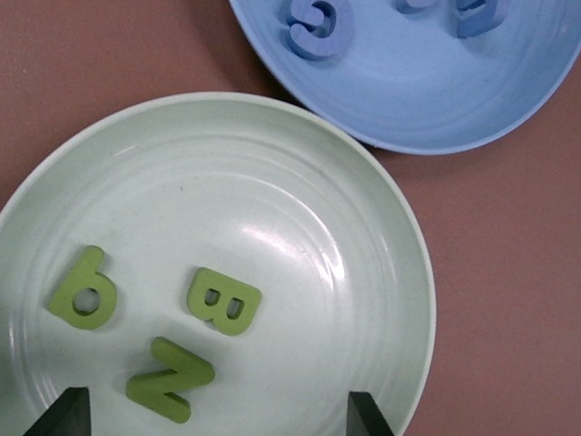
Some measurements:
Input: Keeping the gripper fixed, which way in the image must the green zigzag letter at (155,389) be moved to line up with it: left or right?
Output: Right.
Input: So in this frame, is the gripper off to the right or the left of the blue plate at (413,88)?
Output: Left.
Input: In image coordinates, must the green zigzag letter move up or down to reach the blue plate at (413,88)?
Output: Up.
